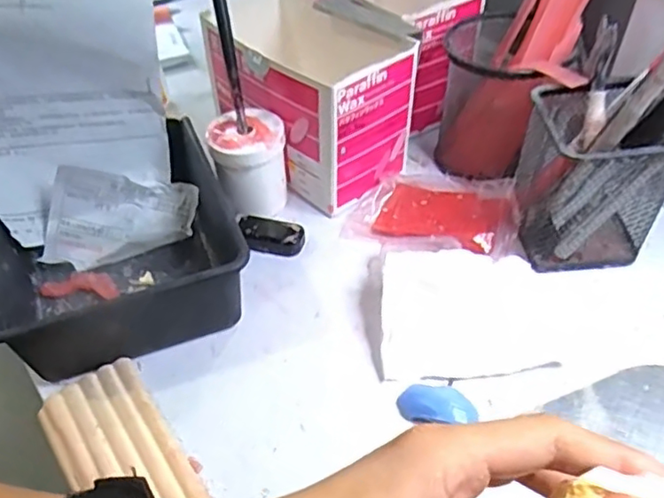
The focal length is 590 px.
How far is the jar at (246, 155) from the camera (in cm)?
44.6
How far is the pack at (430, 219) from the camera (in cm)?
43.6
